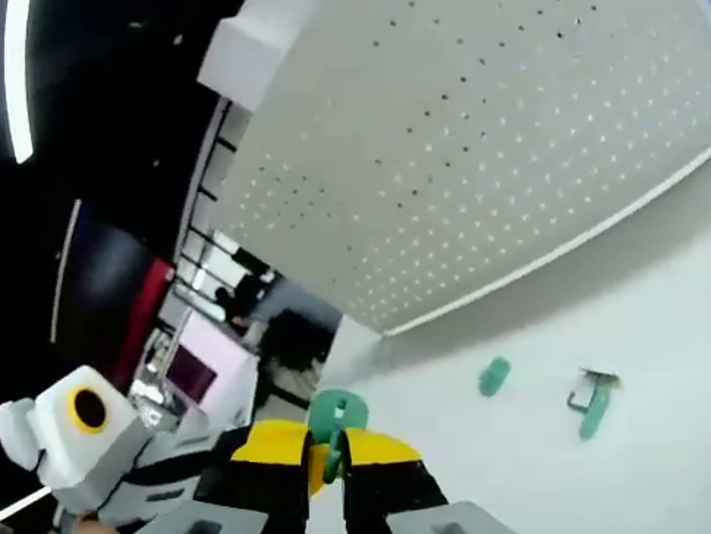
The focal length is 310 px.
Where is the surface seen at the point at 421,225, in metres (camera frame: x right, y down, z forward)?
(0.079, -0.050, 0.362)

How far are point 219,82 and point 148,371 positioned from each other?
4.491 metres

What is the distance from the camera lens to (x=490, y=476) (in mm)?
230

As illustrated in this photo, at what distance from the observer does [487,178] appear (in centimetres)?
29.3

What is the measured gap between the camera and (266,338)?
2837 millimetres

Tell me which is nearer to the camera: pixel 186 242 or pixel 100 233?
pixel 100 233

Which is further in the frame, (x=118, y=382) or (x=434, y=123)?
(x=118, y=382)

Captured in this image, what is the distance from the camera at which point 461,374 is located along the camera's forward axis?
0.360 metres

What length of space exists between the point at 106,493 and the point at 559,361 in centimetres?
36.7

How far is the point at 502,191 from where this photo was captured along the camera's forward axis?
297 millimetres

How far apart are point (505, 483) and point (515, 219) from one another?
27.3 centimetres

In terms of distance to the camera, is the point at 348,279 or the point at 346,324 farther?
the point at 346,324

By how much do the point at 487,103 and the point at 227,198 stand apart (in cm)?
35.4

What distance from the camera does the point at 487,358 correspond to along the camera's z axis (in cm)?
34.0

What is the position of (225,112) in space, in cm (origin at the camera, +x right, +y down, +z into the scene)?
(-157.6, -197.5, 330.5)

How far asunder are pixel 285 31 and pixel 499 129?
9.406 feet

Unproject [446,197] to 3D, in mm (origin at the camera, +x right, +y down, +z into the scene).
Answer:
(100, -76, 325)

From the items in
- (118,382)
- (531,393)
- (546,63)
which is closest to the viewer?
(546,63)

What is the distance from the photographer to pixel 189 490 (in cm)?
9.7

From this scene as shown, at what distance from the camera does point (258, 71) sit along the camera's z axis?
226.6cm

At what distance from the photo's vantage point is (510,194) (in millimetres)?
296

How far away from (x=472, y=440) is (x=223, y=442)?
0.262 metres

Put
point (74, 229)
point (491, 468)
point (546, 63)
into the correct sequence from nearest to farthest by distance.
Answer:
point (546, 63) → point (491, 468) → point (74, 229)
